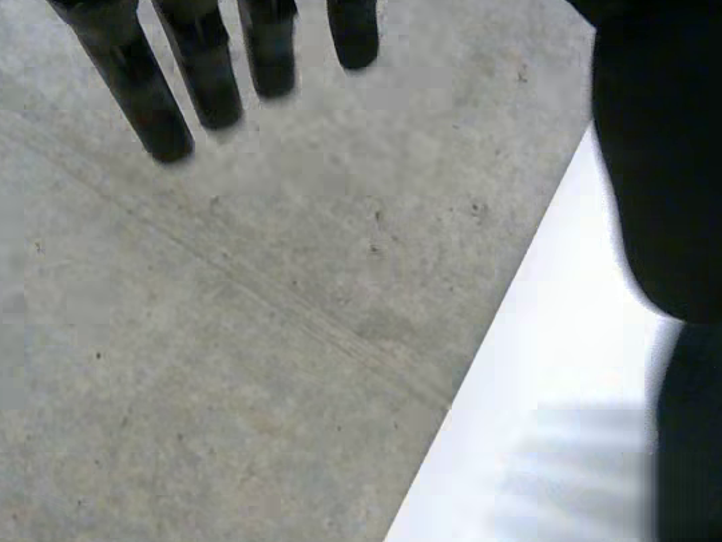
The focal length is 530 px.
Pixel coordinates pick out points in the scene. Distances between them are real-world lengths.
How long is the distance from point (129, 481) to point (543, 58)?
0.69m

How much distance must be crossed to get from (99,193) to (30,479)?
26.5 cm

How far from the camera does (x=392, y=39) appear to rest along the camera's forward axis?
641 mm

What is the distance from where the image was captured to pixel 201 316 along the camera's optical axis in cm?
51.3

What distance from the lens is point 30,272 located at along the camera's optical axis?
48.8 cm

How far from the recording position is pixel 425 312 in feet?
1.86

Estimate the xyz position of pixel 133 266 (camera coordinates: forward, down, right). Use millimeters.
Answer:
(510, -4, -221)

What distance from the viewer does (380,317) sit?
55.3cm

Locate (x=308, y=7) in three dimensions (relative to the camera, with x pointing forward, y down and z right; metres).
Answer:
(0.626, -0.318, -0.064)

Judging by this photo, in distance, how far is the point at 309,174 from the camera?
0.57 m

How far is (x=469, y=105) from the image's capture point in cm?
64.4

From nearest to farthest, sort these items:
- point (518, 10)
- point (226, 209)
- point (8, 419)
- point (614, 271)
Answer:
point (614, 271), point (8, 419), point (226, 209), point (518, 10)

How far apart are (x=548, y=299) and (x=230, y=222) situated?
12.60 inches

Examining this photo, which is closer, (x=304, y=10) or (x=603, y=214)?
(x=603, y=214)

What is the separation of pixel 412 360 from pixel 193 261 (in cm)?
24.5

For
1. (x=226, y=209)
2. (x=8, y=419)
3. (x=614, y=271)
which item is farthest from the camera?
(x=226, y=209)

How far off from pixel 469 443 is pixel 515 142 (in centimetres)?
37.9

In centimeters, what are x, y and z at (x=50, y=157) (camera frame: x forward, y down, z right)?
(51.7, -11.2, -30.7)

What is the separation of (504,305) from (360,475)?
23.3 centimetres

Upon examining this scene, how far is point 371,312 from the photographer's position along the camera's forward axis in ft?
1.81

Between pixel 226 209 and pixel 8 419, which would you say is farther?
pixel 226 209

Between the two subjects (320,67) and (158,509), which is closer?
(158,509)

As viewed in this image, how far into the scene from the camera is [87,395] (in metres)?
0.47
